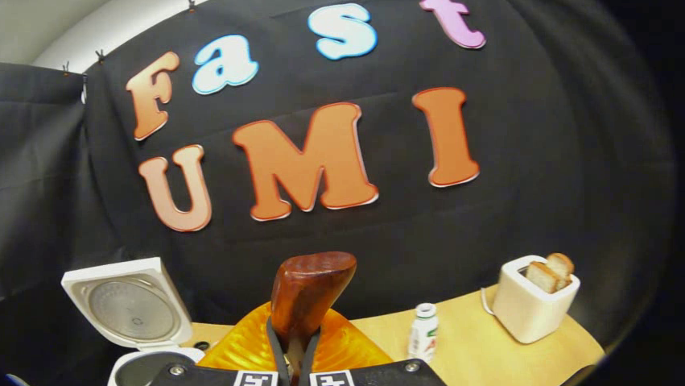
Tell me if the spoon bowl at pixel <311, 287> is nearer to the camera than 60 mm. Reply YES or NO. NO
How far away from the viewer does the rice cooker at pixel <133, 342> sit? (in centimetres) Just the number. 34.1
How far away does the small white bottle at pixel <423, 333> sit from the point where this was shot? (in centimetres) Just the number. 39.2
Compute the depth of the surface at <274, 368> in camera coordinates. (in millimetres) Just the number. 72
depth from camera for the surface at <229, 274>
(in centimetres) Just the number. 76.7
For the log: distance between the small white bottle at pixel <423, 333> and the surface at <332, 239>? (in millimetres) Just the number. 398
